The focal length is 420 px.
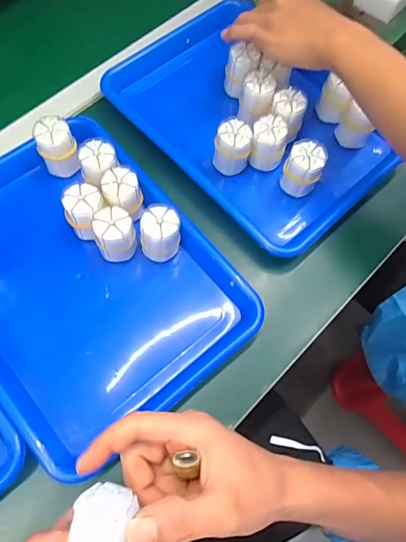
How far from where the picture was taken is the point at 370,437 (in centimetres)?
107.8

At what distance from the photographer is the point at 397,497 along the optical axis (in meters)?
0.31

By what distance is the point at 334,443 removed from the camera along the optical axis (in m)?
1.05

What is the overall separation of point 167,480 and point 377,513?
15.9 cm

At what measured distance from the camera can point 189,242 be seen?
45.0cm

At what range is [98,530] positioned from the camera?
0.783 feet

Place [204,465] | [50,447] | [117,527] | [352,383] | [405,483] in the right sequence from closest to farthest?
[117,527]
[204,465]
[405,483]
[50,447]
[352,383]

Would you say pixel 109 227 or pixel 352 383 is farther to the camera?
pixel 352 383

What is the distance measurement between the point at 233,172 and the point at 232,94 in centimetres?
11.5

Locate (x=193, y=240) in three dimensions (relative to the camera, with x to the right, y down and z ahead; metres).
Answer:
(-0.010, -0.033, 0.446)

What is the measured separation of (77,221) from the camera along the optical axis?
418 millimetres

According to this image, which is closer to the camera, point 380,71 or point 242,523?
point 242,523

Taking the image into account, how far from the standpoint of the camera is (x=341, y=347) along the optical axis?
1.09 metres

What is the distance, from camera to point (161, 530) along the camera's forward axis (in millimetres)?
233

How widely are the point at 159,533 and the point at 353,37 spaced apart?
449mm

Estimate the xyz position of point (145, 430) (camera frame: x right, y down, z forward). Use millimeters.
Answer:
(-38, 104, 272)

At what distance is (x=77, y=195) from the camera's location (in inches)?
16.23

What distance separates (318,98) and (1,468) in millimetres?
539

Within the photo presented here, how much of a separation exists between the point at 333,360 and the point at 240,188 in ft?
2.48

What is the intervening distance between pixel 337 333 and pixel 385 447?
1.022ft

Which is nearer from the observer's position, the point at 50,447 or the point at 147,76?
the point at 50,447

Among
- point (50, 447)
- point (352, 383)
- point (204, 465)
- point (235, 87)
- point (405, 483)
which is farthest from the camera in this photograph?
point (352, 383)

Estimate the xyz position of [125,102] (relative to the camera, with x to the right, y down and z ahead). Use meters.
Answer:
(-0.095, -0.207, 0.510)
